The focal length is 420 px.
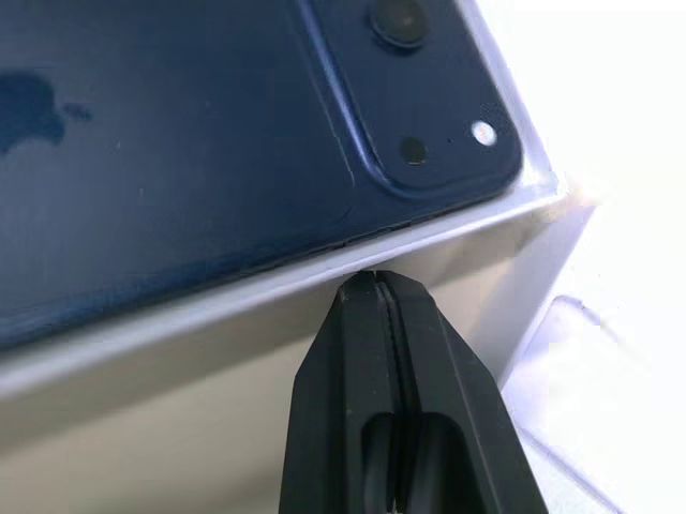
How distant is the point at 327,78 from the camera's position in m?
0.088

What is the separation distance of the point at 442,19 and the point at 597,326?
88 millimetres

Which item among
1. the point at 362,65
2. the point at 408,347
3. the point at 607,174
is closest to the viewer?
the point at 408,347

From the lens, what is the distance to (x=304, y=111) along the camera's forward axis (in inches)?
3.37

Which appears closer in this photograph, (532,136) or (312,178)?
(312,178)

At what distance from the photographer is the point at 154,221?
0.243 ft

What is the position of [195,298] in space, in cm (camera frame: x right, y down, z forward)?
(-2.6, 0.8, 7.8)

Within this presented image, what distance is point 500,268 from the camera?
0.380 feet

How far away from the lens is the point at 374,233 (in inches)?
3.48

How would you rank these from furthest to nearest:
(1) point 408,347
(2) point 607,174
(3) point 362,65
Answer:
(2) point 607,174, (3) point 362,65, (1) point 408,347

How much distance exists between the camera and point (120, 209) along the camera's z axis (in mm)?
73

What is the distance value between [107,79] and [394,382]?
74 mm

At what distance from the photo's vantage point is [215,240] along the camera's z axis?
0.075m

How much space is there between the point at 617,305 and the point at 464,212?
50mm

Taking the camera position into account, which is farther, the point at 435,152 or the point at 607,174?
the point at 607,174

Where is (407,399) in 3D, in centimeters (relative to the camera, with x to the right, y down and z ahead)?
(1.0, 2.1, 6.0)

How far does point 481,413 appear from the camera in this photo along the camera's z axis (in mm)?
60

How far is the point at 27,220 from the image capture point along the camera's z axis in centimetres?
6.9

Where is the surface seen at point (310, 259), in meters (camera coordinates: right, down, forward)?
(-0.005, 0.001, 0.086)

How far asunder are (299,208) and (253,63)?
32mm

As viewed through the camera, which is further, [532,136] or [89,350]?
[532,136]

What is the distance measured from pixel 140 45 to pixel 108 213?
0.112 feet
